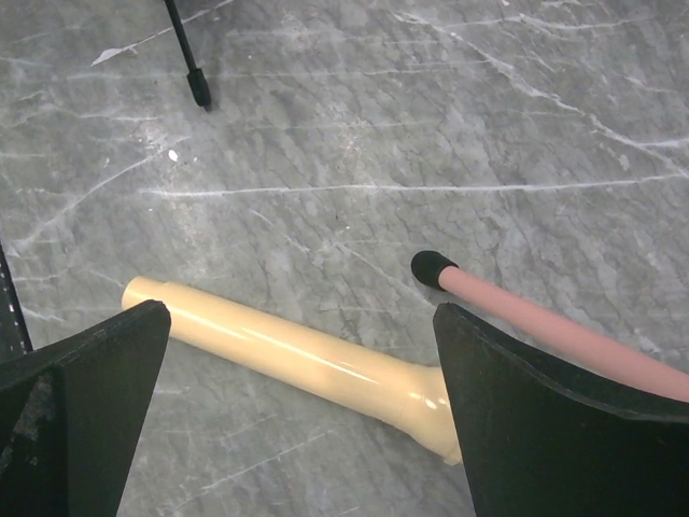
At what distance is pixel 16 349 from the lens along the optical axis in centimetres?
29.3

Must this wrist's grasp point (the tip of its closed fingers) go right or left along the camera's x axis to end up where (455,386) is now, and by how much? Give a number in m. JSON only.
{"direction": "right", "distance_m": 0.046}

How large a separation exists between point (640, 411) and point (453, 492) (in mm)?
236

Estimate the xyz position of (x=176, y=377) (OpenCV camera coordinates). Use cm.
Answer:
(-10.6, 7.5, 28.7)

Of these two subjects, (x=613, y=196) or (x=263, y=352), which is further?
(x=613, y=196)

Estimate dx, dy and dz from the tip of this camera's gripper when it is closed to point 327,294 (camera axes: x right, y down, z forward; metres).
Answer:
(0.005, 0.004, 0.138)

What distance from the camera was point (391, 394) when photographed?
9.60 inches

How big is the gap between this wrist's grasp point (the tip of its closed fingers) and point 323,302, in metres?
0.138

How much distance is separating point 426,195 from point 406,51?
0.306 ft

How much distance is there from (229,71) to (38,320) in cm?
20.7

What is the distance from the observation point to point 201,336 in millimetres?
260

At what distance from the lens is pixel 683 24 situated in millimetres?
288

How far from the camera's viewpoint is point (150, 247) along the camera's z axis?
11.60 inches

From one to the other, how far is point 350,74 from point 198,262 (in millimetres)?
153

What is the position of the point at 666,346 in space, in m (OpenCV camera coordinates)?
(0.182, 0.050, 0.274)

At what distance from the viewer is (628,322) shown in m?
0.276

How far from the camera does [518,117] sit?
0.289 metres

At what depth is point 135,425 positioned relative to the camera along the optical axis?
123 millimetres

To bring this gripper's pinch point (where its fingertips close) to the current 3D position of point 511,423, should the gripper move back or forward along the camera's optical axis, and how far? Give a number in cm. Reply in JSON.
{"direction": "back", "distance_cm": 5.4}

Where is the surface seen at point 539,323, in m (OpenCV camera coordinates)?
(0.081, 0.027, 0.200)

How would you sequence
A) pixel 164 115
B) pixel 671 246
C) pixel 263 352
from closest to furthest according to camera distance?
pixel 263 352 < pixel 671 246 < pixel 164 115

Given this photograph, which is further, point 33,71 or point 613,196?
point 33,71

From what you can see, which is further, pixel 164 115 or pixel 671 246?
pixel 164 115

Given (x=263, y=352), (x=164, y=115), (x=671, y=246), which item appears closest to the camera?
(x=263, y=352)

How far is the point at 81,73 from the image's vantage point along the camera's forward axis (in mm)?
307

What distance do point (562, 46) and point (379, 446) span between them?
0.265 meters

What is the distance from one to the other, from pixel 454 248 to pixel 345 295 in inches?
2.82
